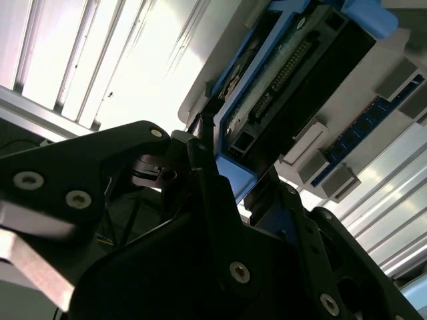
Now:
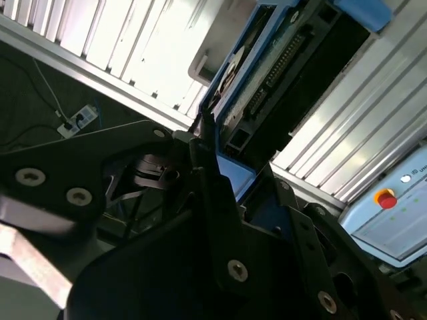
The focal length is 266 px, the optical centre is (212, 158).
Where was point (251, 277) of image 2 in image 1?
on the gripper
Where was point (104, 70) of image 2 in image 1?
[52, 109]
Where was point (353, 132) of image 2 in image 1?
[415, 195]
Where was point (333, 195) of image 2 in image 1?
hidden
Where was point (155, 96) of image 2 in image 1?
hidden
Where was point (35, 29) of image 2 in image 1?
out of view
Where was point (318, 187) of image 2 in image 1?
hidden
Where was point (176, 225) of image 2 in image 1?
on the gripper
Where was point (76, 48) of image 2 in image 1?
[5, 77]
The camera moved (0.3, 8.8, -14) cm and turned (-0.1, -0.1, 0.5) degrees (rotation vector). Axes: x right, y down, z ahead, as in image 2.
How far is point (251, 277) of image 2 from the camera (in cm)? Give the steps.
Same point in image 1: it moves with the camera, so can't triangulate
Estimated depth ≈ 6.3 cm
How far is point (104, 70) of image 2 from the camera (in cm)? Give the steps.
Same point in image 1: (52, 109)
Lens distortion: small
Corrected for the turn = (52, 109) rotated by (0.1, 0.1, -0.5) degrees = (52, 110)
Parallax in x = 52 - 104 = -52 px
Pixels from centre = 52 - 212 = -160 px
Depth = (focal length * move right - pixels from centre * move ahead) / parallax = (266 * 0.3 - (-160) * (-14)) / (-52) = (79.8 - 2240) / (-52) = -2160.2 / (-52) = 41.5 cm
